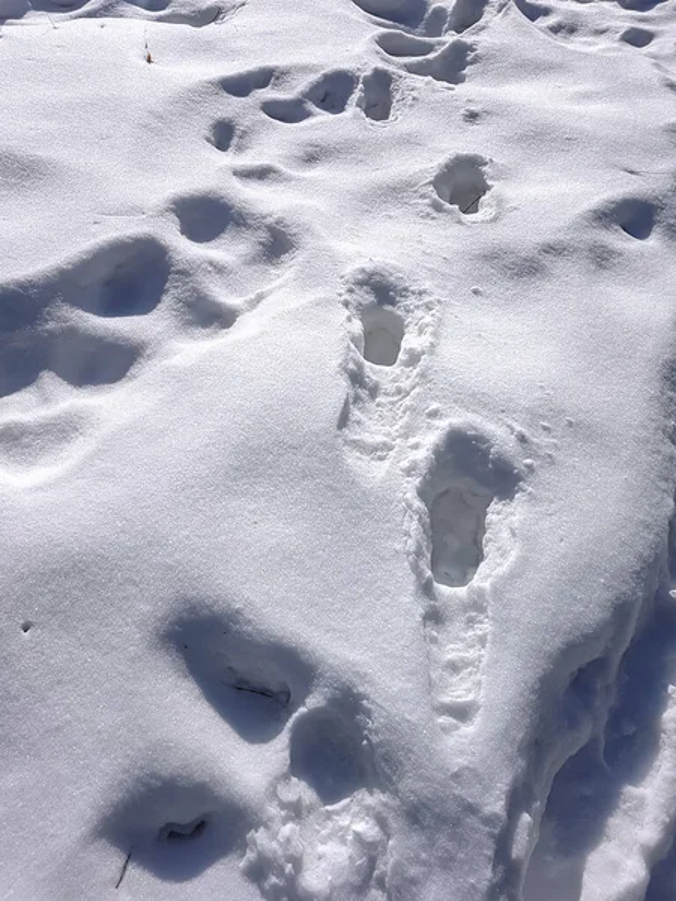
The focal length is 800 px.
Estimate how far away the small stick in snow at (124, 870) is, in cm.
115.8
